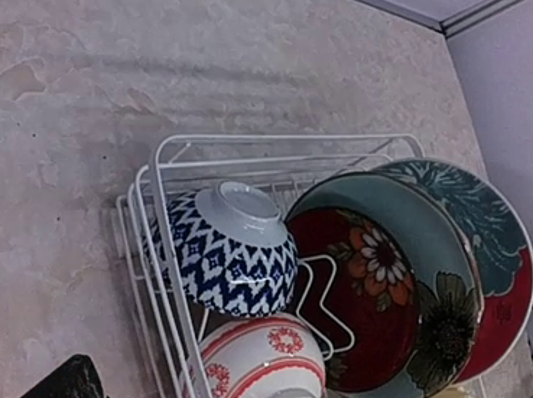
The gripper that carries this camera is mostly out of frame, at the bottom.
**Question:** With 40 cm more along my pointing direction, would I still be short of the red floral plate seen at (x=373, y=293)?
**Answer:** No.

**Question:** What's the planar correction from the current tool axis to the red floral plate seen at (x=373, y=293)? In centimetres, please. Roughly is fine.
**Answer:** 5 to the right and 19 down

